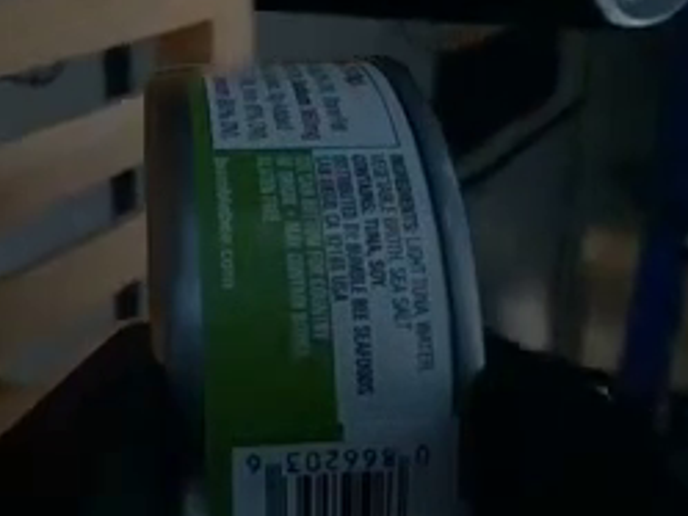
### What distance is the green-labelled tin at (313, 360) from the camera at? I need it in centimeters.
9.2 cm

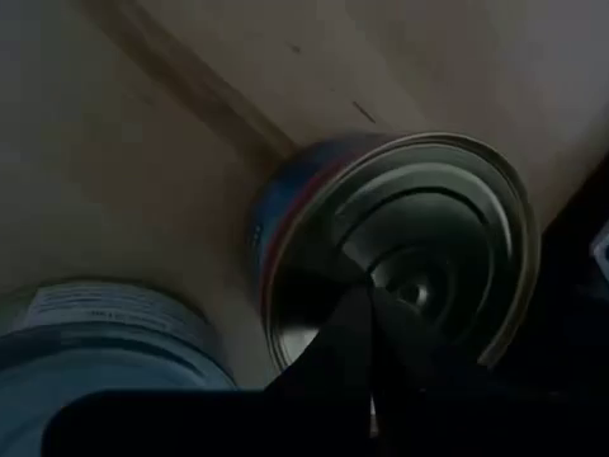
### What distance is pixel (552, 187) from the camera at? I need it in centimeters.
16.3 cm

